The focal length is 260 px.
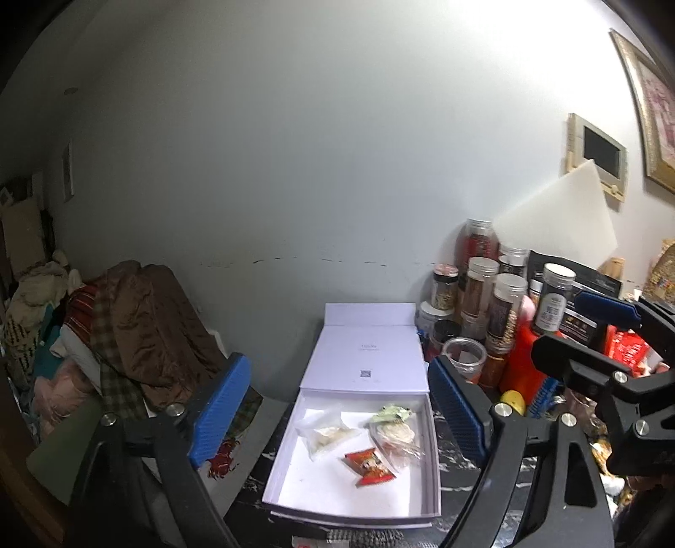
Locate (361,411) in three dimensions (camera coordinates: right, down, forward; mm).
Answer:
(44, 226, 427)

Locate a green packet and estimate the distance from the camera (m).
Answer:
[390,412], 0.378 m

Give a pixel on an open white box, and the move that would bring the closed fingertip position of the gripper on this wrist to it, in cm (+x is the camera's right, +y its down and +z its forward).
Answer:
(435,455), offset (13.7, 20.2, 15.4)

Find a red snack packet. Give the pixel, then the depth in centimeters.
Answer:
(370, 465), 30.1 centimeters

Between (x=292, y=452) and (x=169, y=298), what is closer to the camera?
(x=292, y=452)

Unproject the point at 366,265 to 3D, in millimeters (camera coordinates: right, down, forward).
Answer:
(70, -47, 612)

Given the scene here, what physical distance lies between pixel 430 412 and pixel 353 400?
0.134 meters

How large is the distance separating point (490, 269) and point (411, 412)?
0.292m

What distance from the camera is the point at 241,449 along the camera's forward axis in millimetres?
617

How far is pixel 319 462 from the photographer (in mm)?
337

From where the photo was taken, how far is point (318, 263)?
2.114 ft

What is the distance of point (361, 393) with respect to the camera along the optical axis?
410mm

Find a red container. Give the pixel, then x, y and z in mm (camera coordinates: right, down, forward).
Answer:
[523, 358], at (333, 131, 360)

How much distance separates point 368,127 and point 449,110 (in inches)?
7.26

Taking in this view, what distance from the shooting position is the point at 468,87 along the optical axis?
1.236ft

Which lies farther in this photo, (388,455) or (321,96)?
(321,96)

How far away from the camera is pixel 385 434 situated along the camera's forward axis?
0.355 metres

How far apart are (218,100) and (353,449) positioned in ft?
2.857

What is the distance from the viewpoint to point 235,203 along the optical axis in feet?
2.097

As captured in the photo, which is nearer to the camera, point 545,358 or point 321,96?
point 545,358

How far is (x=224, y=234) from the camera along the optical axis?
2.251ft
